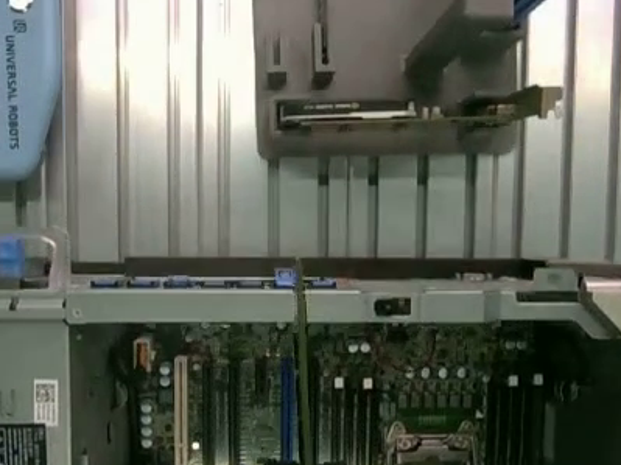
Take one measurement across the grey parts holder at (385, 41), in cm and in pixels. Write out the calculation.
Actual size ≈ 19.5 cm
Edge pixels: (255, 36), (520, 33)
Size in the image = √((520 - 255)² + (36 - 33)²) = 265 px
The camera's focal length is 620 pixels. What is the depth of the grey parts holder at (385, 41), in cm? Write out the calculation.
Depth = focal length · actual size / size in the image = 620 · 19.5 / 265 = 45.6 cm
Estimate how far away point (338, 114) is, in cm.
40.5
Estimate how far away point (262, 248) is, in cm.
48.9
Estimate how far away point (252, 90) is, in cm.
47.8
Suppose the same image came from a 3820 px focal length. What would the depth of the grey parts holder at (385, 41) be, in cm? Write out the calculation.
Depth = focal length · actual size / size in the image = 3820 · 19.5 / 265 = 281.1 cm
